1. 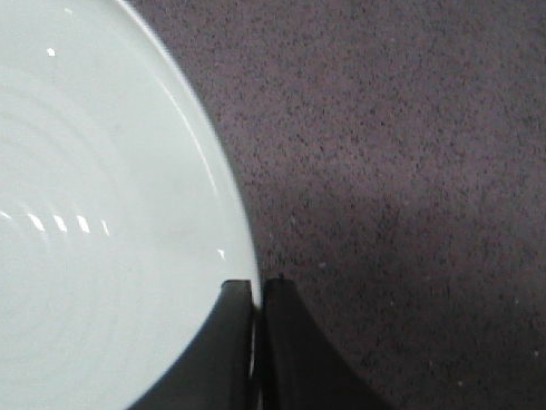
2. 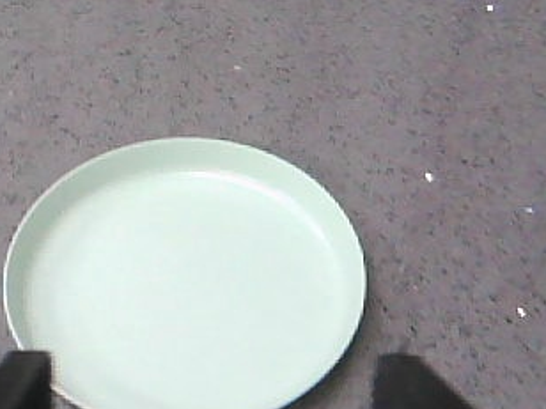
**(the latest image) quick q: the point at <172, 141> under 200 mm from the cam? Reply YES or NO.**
NO

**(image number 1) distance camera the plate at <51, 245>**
155 mm

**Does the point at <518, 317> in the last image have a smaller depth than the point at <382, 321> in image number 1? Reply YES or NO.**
NO

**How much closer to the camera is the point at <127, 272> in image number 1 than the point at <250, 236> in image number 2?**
337 mm

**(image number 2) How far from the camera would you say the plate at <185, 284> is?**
462 mm

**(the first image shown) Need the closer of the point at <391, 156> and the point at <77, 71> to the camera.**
the point at <77, 71>

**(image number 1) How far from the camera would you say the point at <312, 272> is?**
372 mm

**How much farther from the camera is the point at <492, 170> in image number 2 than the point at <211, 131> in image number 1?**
402 mm

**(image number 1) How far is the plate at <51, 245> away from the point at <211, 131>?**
59 mm

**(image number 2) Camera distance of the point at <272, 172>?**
499 mm

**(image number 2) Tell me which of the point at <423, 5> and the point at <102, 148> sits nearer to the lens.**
the point at <102, 148>

